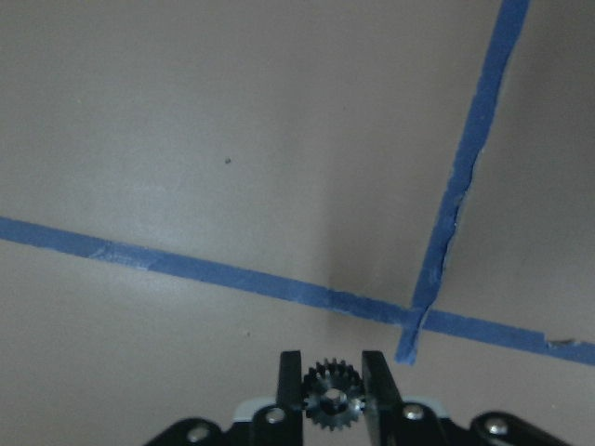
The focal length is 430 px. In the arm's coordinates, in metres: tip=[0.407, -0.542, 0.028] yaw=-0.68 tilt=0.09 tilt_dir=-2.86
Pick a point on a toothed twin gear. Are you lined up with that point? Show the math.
Toothed twin gear: pixel (333, 389)
Spot straight below the gripper: (332, 381)
Error right in the picture ≈ 0.000 m
Error up in the picture ≈ 0.005 m
Picture right, in the arm's axes = (cos(yaw), sin(yaw)) = (cos(-0.68), sin(-0.68)) = (0.778, -0.629)
Picture up, in the arm's axes = (-sin(yaw), cos(yaw)) = (0.629, 0.778)
Move = error right · picture right + error up · picture up = 0.000 · (0.778, -0.629) + 0.005 · (0.629, 0.778) = (0.003, 0.004) m
New position = tip + move = (0.407, -0.542) + (0.003, 0.004) = (0.410, -0.538) m
Length of the move = √(0.003² + 0.004²) = 0.005 m
Lined up (within 0.02 m)? 0.005 < 0.02, so yes
